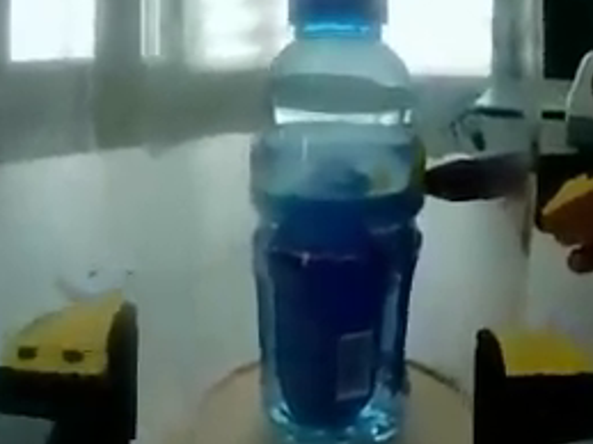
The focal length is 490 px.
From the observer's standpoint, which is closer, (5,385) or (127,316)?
(5,385)

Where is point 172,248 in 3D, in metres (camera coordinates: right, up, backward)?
(-0.143, -0.034, -0.556)

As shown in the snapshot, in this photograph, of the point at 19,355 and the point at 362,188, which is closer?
the point at 19,355

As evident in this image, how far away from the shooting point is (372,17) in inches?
6.46

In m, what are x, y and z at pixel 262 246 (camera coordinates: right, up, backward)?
(-0.013, -0.009, -0.189)

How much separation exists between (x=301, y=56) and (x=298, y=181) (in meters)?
0.045

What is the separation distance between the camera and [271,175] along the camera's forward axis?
0.577 ft

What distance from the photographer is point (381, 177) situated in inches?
6.52

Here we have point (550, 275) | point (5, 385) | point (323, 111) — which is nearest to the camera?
point (5, 385)

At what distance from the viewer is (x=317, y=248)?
172 millimetres

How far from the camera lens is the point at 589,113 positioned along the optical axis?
0.279 meters

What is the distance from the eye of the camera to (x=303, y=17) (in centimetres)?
16.6

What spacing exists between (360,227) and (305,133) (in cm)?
3.8

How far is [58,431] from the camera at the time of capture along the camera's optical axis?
6.8 cm

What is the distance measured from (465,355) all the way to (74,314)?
298mm

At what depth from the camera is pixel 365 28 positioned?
0.538 ft

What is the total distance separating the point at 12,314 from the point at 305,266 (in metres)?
0.325

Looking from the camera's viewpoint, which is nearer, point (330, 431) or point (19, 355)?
point (19, 355)

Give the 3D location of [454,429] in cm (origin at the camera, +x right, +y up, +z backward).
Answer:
(7.7, -10.9, -22.4)

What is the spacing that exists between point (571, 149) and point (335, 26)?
0.212m

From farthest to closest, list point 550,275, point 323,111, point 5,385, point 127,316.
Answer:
1. point 550,275
2. point 323,111
3. point 127,316
4. point 5,385

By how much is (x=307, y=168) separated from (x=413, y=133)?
0.041m

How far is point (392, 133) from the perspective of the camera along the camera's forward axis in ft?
0.542
